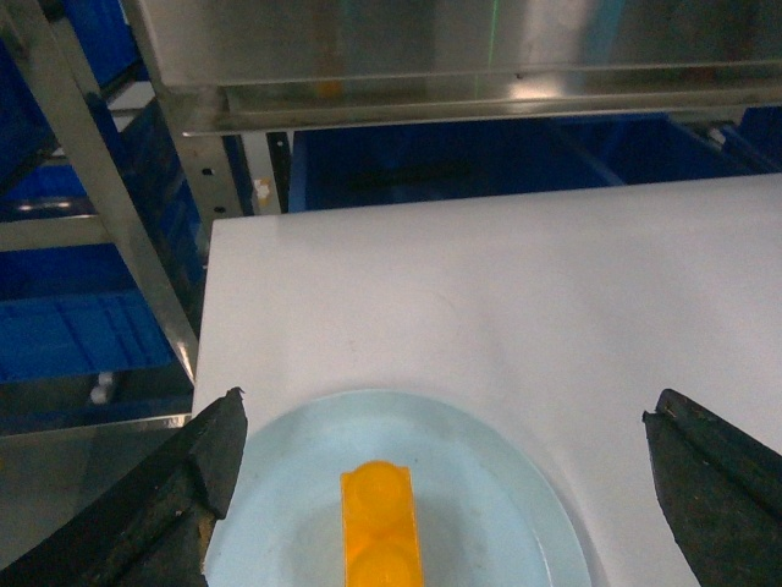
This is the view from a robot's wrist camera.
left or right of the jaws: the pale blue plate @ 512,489 right
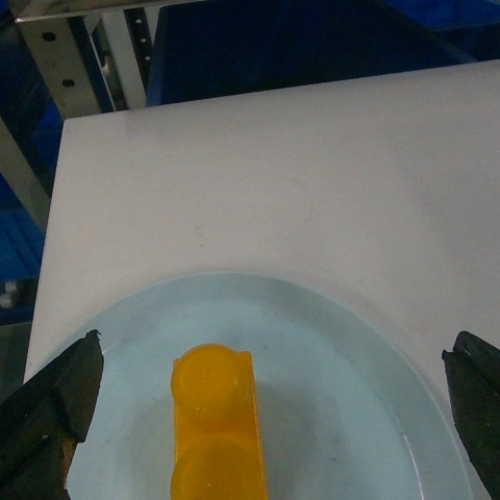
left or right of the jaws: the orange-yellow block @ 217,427 left
